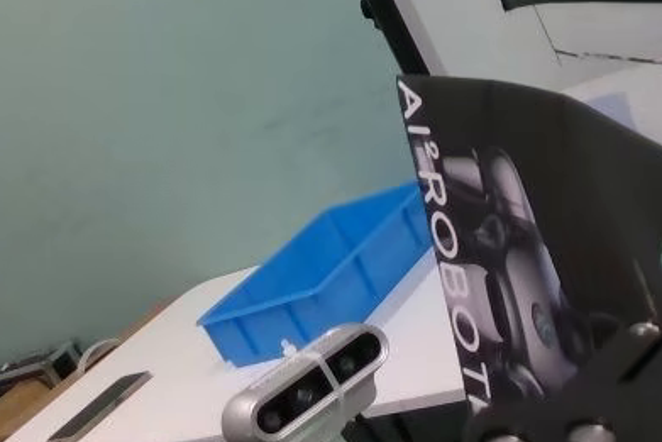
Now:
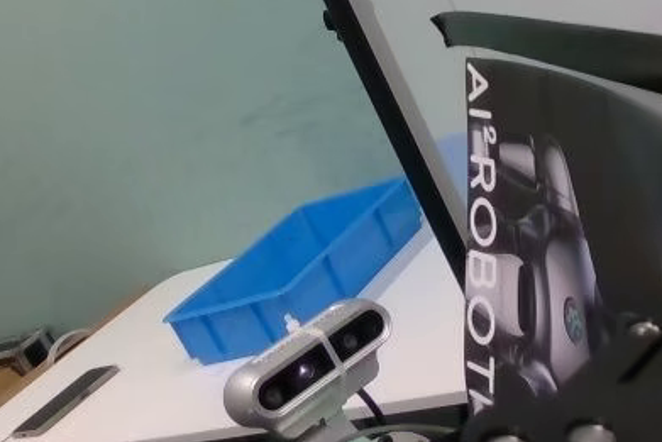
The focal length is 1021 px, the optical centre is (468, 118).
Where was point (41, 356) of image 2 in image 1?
[70, 368]
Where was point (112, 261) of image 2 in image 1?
[138, 271]
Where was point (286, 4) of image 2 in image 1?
[309, 8]
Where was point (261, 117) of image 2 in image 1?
[285, 122]
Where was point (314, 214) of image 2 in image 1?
[340, 216]
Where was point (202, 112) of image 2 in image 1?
[226, 119]
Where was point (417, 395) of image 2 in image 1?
[455, 387]
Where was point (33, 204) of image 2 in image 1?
[58, 216]
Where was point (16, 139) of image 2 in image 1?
[41, 152]
